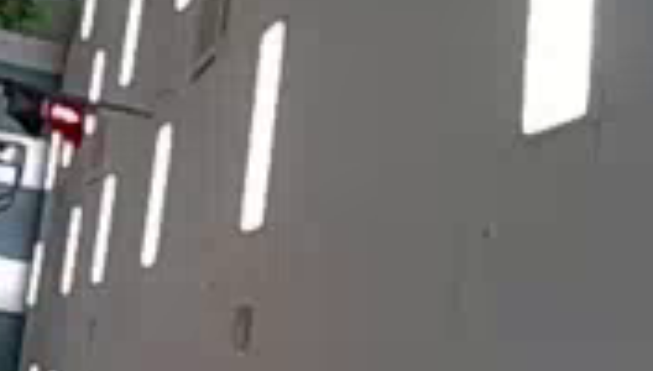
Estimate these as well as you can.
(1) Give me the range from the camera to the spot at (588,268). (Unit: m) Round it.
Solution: ~2.39 metres
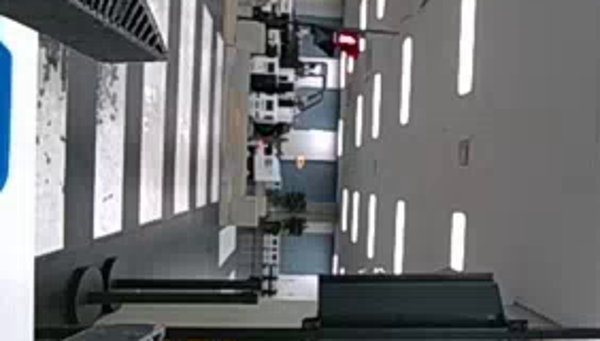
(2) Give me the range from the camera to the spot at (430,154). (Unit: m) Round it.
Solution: ~5.26 metres
